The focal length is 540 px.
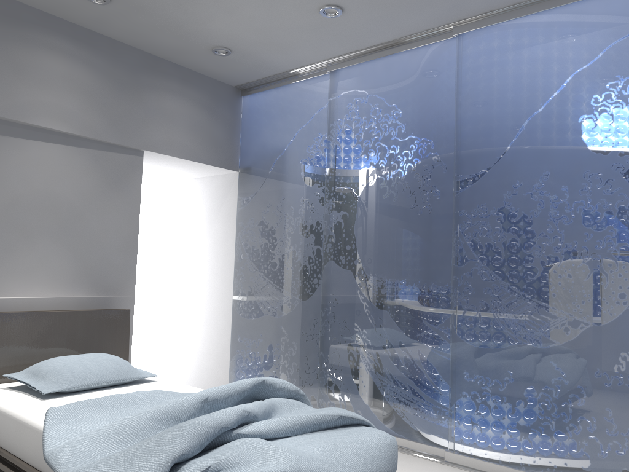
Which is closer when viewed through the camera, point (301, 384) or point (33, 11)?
point (33, 11)

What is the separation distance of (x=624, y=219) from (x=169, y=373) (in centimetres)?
416

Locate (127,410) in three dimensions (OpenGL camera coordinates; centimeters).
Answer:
(-85, -79, -247)

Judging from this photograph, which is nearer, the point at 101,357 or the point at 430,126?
the point at 101,357

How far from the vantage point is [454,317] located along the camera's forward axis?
3.35 meters

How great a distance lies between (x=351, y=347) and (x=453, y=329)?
0.82 m

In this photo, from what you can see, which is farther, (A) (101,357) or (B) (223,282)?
(B) (223,282)

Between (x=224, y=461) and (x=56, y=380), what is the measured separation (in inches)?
62.0

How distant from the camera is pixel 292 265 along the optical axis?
4.33 m

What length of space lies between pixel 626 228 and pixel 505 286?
2.29 feet

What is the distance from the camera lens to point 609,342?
279 centimetres

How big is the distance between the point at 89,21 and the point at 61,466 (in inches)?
117

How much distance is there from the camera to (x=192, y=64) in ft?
14.3

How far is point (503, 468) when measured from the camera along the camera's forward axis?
10.1ft

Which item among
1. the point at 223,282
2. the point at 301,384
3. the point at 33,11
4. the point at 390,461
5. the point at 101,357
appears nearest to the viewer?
the point at 390,461

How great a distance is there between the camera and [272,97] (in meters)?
4.63

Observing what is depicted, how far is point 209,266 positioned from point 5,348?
2.08 meters

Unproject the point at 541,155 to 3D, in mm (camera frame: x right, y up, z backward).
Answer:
(1286, 458, -3087)

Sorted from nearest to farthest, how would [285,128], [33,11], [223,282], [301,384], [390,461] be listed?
[390,461] → [33,11] → [301,384] → [285,128] → [223,282]

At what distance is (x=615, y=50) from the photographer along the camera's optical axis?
113 inches

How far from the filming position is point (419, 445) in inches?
136

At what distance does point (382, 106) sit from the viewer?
12.6 feet

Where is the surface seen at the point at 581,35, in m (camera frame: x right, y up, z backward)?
(1.47, 1.10, -3.00)
